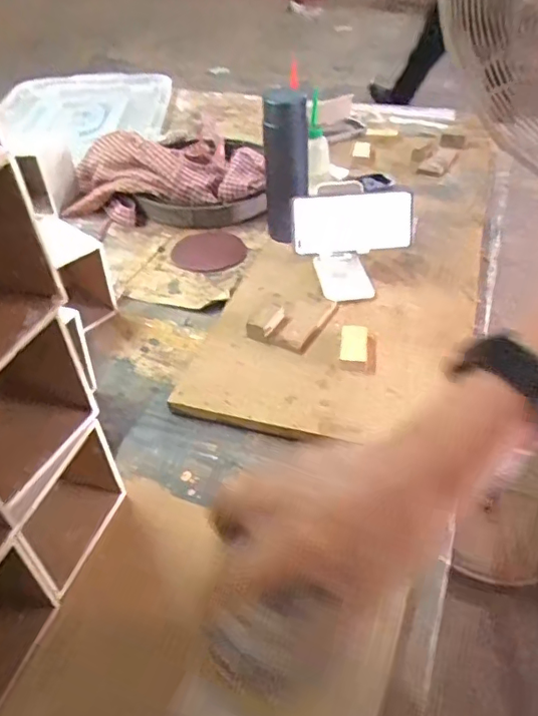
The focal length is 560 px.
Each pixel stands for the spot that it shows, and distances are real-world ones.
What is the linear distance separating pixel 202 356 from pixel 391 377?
0.752 ft

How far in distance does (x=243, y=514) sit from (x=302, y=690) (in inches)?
4.21

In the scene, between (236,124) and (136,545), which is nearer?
(136,545)

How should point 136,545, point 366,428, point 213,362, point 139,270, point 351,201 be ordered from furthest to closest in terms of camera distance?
point 139,270, point 351,201, point 213,362, point 366,428, point 136,545

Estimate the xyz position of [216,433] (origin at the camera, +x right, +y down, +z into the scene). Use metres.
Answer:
(-0.057, 0.082, 0.606)

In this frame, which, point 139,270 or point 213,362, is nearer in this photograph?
point 213,362

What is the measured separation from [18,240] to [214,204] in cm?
59.8

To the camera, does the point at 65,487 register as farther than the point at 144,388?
No

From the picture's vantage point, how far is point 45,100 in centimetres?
150.4

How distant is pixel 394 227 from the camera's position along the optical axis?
29.88 inches

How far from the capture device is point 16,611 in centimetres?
45.1

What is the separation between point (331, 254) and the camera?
2.562ft

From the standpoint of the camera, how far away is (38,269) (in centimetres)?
38.8

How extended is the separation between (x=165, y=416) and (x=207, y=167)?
50.7 cm

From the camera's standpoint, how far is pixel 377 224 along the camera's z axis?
2.493 feet

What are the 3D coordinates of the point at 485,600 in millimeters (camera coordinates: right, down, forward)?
(480, 538, 1244)

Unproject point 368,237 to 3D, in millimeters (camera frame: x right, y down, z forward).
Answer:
(136, -165, 763)

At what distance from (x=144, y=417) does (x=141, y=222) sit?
0.47 metres

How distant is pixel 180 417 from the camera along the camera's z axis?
0.63 m

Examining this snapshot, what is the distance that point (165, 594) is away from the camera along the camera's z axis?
48.0cm

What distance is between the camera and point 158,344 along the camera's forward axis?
0.73 metres

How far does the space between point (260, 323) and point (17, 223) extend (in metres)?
0.38

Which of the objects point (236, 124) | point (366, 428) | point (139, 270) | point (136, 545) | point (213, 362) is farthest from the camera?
point (236, 124)
